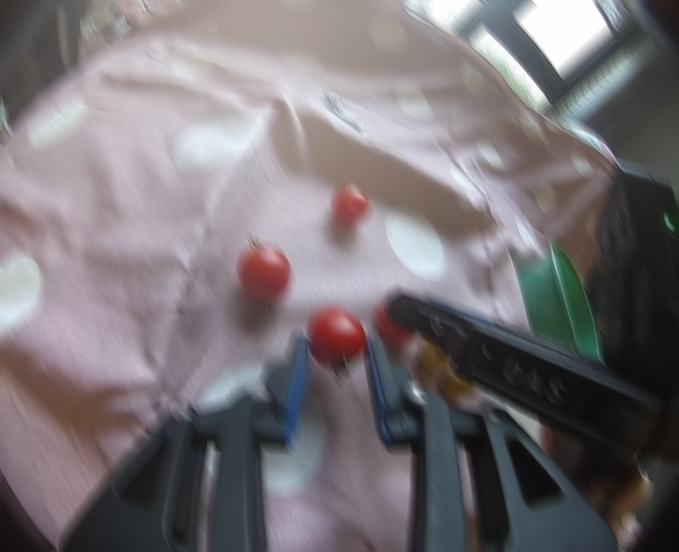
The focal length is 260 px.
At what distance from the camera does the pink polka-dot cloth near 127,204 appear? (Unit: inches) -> 4.3 inches.
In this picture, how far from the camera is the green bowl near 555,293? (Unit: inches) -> 7.1 inches.
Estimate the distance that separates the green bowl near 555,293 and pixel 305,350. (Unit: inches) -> 9.0 inches.
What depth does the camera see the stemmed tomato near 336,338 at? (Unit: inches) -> 4.4 inches.
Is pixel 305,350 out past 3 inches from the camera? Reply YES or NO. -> YES.
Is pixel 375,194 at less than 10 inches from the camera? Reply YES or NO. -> YES.
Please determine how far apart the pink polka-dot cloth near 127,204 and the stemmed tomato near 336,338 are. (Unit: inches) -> 5.5 inches.
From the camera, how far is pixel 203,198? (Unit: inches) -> 4.4 inches.
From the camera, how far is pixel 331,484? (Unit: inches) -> 4.0 inches.
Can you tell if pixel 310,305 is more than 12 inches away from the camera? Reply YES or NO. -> NO.
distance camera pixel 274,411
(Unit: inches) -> 2.8 inches.
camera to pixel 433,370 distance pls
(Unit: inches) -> 6.3 inches.
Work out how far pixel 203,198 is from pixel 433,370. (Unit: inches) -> 6.8 inches.
